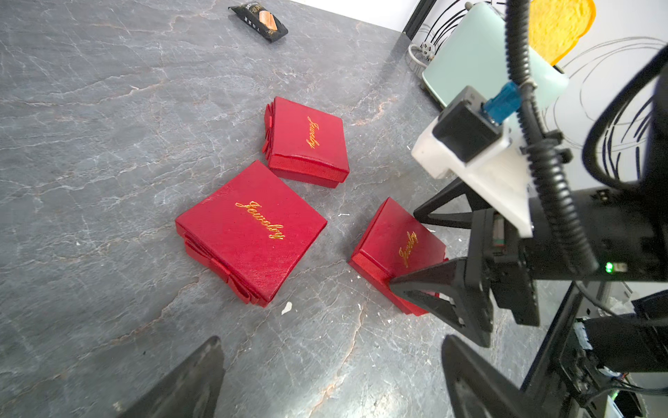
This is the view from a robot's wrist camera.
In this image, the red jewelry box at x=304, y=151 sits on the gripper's left.
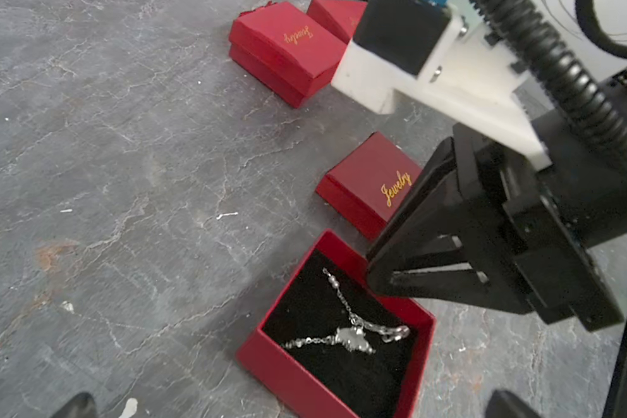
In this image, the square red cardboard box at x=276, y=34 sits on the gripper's left.
